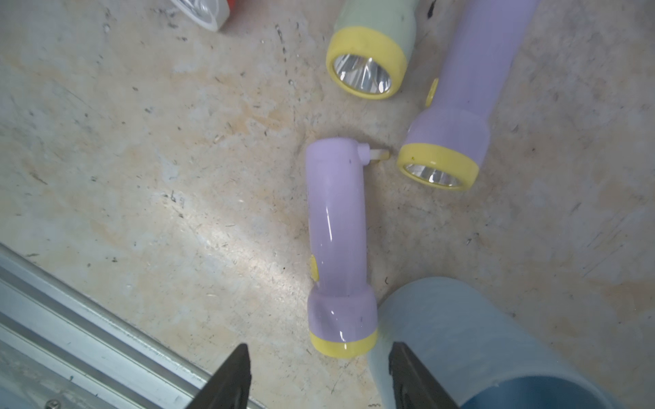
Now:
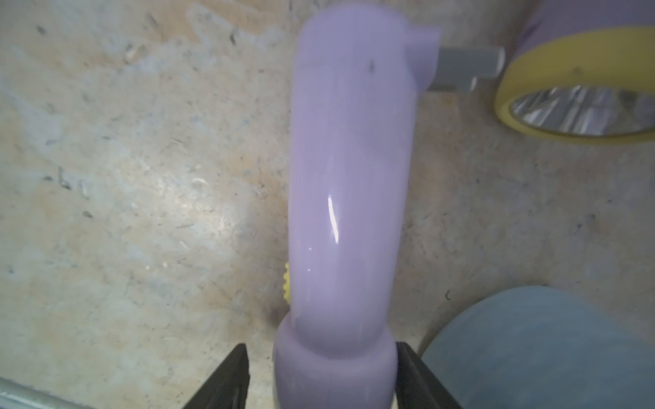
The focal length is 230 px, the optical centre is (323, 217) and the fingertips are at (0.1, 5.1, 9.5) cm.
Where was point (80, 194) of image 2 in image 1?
[179, 204]
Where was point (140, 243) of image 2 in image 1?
[205, 233]
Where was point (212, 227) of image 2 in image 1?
[245, 227]
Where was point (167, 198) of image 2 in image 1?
[223, 209]
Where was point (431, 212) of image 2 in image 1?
[371, 225]
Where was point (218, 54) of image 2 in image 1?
[258, 140]
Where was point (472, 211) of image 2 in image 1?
[397, 226]
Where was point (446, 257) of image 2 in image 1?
[383, 255]
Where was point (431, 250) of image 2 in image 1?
[373, 249]
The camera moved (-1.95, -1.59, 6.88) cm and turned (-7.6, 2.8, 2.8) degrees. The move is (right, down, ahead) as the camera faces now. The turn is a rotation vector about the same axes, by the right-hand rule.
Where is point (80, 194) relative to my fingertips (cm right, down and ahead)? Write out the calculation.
Same point in image 1: (179, 204)
Lens distortion: small
Without the rotation = (179, 204) rotated by (7.6, -2.8, -2.8) degrees = (159, 180)
Disparity in x = 159 - 80 = 79 px
Pixels from centre = 159 - 323 = -164 px
Depth = (focal length · move right - pixels from centre · move ahead) / disparity = (230 · (-1.95) - (-164) · 6.88) / 79 = (-448.5 - (-1128.32)) / 79 = 679.82 / 79 = 8.6 cm
Right of the camera = (x - centre x) · depth / focal length = (80 - 323) · 8.6 / 230 = -9.1 cm
Down from the camera = (y - centre y) · depth / focal length = (194 - 217) · 8.6 / 230 = -0.9 cm
From the fingertips = (right, down, depth) - fingertips = (-9.1, -0.9, 8.6) - (0.1, 5.1, 9.5) = (-9.2, -6.0, -0.9) cm
Between the fingers? no
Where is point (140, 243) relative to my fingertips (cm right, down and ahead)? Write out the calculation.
Same point in image 1: (205, 233)
Lens distortion: small
Without the rotation = (205, 233) rotated by (7.6, -2.8, -2.8) degrees = (191, 209)
Disparity in x = 191 - 140 = 51 px
Pixels from centre = 191 - 323 = -132 px
Depth = (focal length · move right - pixels from centre · move ahead) / disparity = (230 · (-1.95) - (-132) · 6.88) / 51 = (-448.5 - (-908.16)) / 51 = 459.66 / 51 = 9.0 cm
Right of the camera = (x - centre x) · depth / focal length = (140 - 323) · 9.0 / 230 = -7.2 cm
Down from the camera = (y - centre y) · depth / focal length = (243 - 217) · 9.0 / 230 = 1.0 cm
From the fingertips = (right, down, depth) - fingertips = (-7.2, 1.0, 9.0) - (0.1, 5.1, 9.5) = (-7.3, -4.1, -0.5) cm
Between the fingers? no
